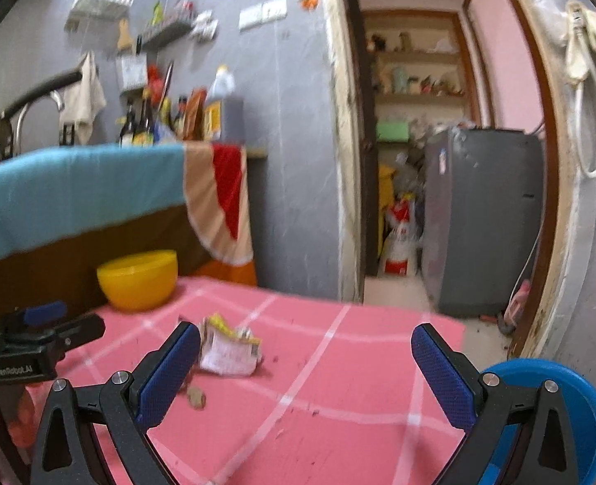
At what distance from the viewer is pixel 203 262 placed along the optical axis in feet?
1.735

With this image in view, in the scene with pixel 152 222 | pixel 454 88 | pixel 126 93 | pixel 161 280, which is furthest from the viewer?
pixel 454 88

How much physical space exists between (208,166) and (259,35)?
52.6 centimetres

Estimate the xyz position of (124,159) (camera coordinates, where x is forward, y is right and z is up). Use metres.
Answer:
(0.301, -0.262, 0.127)

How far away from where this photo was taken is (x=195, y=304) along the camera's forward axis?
33.8 cm

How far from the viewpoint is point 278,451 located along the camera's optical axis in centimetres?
13.2

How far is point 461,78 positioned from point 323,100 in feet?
5.460

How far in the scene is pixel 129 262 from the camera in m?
0.373

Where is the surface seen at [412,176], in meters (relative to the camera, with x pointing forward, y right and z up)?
(1.459, 0.724, 0.426)

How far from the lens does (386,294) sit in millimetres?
1342

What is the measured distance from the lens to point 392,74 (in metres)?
1.542

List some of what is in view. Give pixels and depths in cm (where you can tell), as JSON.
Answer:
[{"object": "wrappers", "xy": [229, 346], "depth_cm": 21.1}, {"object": "small brown scrap", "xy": [195, 398], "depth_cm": 17.6}, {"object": "blue round bin", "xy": [588, 428]}]

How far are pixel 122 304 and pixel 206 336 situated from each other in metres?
0.181

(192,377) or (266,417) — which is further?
(192,377)

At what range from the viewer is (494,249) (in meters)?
0.845

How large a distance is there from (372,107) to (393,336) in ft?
4.686

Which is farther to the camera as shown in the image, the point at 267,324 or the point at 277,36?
the point at 277,36

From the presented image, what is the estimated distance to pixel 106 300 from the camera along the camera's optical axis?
1.077 ft
